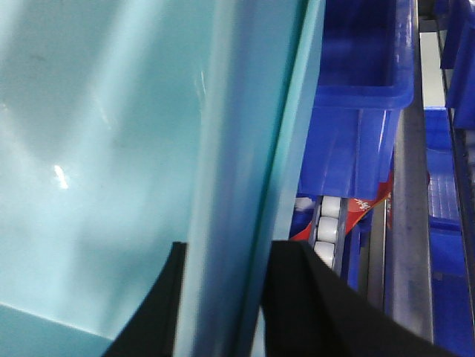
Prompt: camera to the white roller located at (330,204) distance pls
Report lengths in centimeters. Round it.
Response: 50cm

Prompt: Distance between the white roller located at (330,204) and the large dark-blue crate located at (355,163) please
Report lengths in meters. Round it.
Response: 0.11m

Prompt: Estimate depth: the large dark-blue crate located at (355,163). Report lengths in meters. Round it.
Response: 0.40m

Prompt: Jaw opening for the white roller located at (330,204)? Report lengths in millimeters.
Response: 24mm

